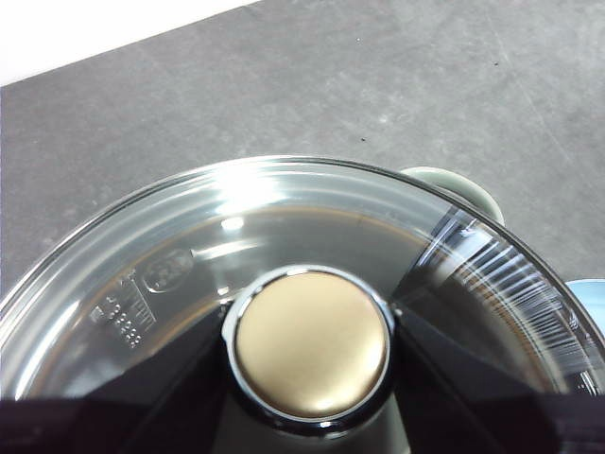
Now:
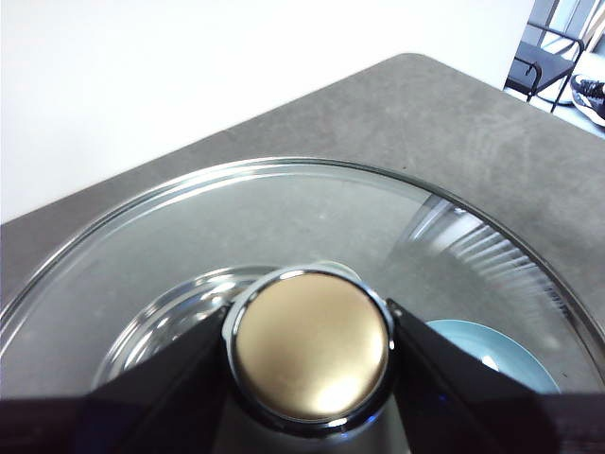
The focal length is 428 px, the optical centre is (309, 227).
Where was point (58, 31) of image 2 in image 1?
out of view
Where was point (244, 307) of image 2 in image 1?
moved
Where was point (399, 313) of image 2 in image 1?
on the gripper
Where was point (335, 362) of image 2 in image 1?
moved
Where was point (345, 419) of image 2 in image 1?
moved
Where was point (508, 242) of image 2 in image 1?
out of view
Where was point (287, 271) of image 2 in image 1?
moved
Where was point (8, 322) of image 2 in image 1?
out of view
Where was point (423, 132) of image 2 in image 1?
[517, 21]
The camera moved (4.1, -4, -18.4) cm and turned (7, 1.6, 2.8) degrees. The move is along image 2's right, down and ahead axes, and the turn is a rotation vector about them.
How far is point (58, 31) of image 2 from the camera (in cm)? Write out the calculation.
Match in image 1: out of view, so can't triangulate
Estimated depth ≈ 52.3 cm
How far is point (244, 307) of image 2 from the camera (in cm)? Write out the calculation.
Match in image 1: it moved, so can't triangulate
Estimated depth ≈ 10.4 cm
